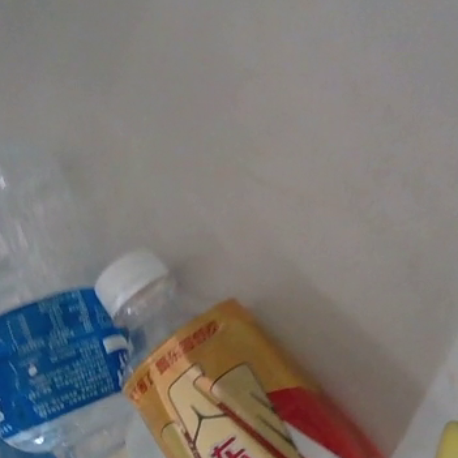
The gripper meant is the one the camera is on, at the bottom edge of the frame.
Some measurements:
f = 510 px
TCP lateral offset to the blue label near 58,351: 54 mm to the left
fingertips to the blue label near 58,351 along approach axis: 92 mm
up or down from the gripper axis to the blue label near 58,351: down
